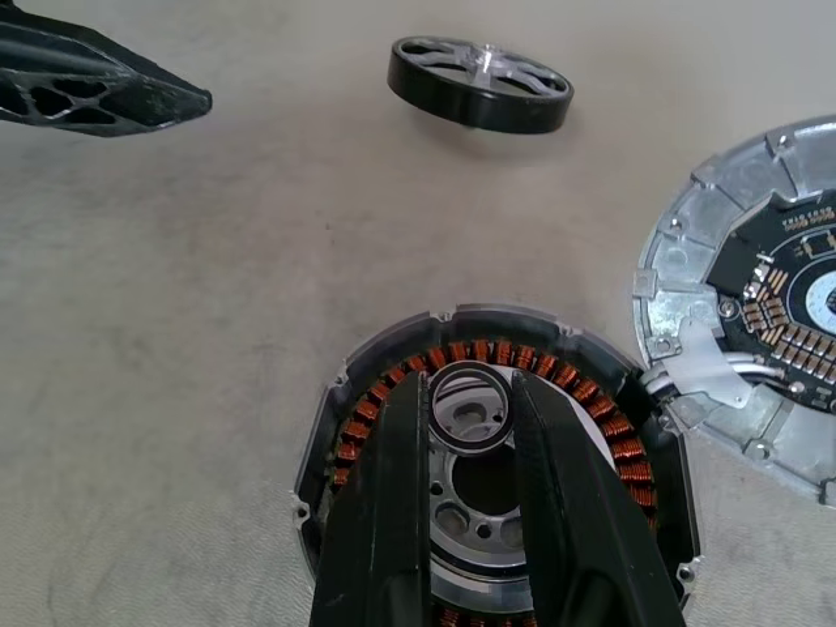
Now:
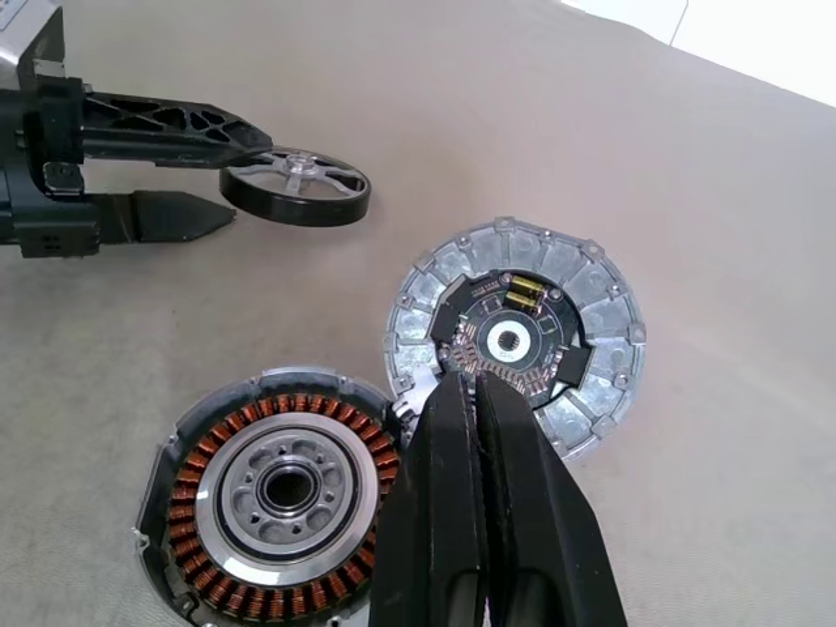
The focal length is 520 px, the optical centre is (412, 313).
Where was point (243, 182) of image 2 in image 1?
[419, 68]
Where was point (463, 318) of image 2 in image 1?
[764, 260]
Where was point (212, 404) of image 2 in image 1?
[389, 340]
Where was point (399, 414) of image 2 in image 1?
[651, 389]
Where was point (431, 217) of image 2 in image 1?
[645, 137]
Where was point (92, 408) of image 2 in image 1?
[236, 330]
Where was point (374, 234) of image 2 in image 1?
[571, 152]
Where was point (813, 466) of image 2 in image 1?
out of view
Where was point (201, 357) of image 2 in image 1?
[363, 282]
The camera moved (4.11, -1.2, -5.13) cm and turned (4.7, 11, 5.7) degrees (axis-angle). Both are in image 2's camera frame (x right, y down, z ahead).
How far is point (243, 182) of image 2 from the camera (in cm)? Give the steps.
In image 1: (419, 68)
Lens distortion: small
With the camera's turn undone = (419, 68) rotated by (-4.7, -11, -5.7) degrees = (298, 119)
Parallax in y = 119 − 182 = -63 px
Pixels from centre = 119 − 313 = -194 px
Depth = (focal length × move down − pixels from centre × move ahead) ÷ parallax = (520 × (-1.2) − (-194) × (-5.13)) ÷ (-63) = (-624 − 995.22) ÷ (-63) = -1619.22 ÷ (-63) = 25.7 cm
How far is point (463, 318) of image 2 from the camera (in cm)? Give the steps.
In image 1: (764, 260)
Lens distortion: small
With the camera's turn undone = (764, 260) rotated by (-4.7, -11, -5.7) degrees = (628, 280)
Parallax in x = 628 − 463 = 165 px
Pixels from centre = 628 − 412 = 216 px
Depth = (focal length × move right − pixels from centre × move ahead) ÷ parallax = (520 × 4.11 − 216 × (-5.13)) ÷ 165 = (2137.2 − (-1108.08)) ÷ 165 = 3245.28 ÷ 165 = 19.7 cm
